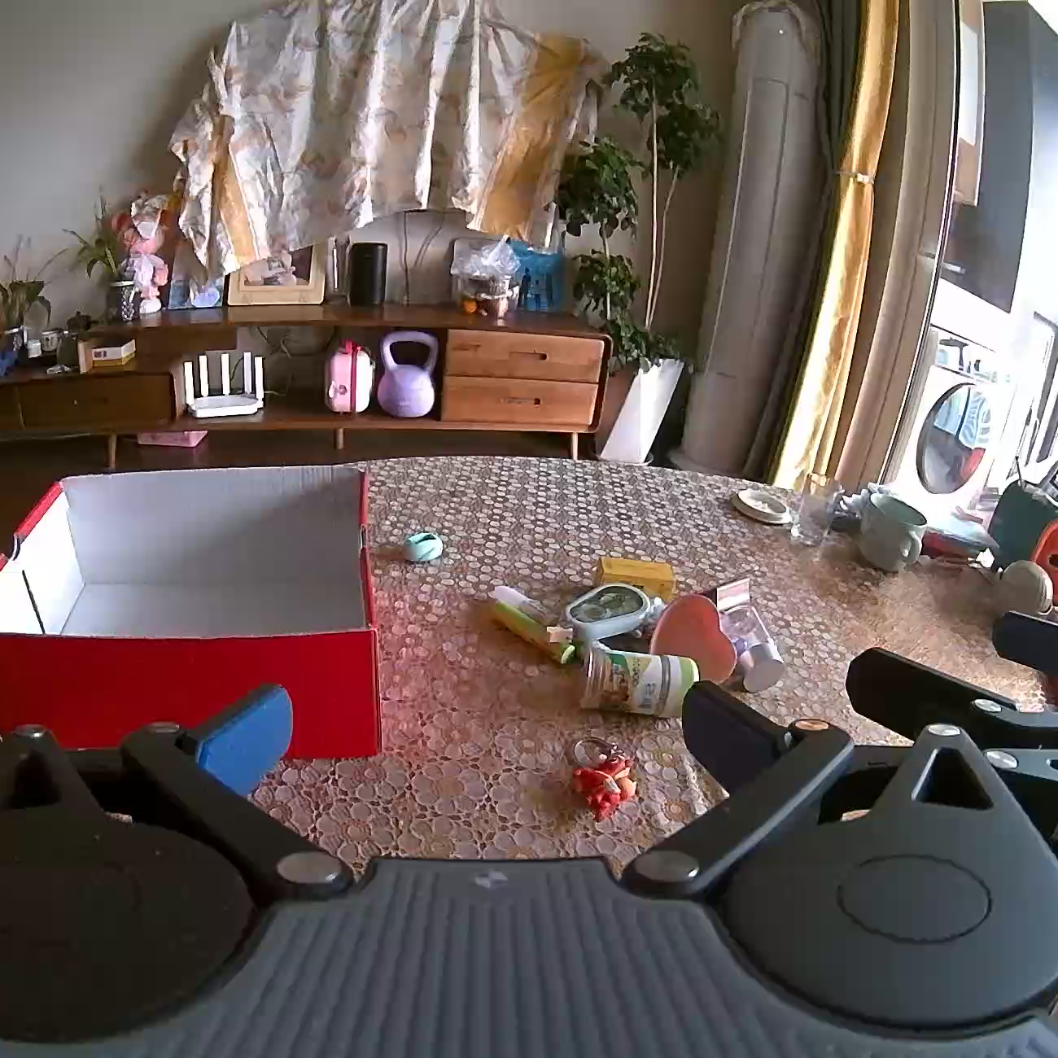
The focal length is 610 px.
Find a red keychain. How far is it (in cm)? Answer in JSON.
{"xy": [605, 778], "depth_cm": 35.6}
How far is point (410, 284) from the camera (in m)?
1.96
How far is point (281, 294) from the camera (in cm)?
182.1
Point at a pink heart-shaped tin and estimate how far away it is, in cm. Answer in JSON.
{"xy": [699, 636], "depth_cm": 45.7}
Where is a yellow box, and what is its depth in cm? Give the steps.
Position in the image: (634, 574)
Endpoints: (596, 565), (675, 584)
Apparent size = sqrt((675 - 596)**2 + (584 - 565)**2) = 81 px
True size ~ 7.5 cm
Depth = focal length * true size / apparent size = 610 * 7.5 / 81 = 56.5 cm
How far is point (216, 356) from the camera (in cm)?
176.4
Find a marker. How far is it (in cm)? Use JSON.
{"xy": [524, 623], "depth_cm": 48.9}
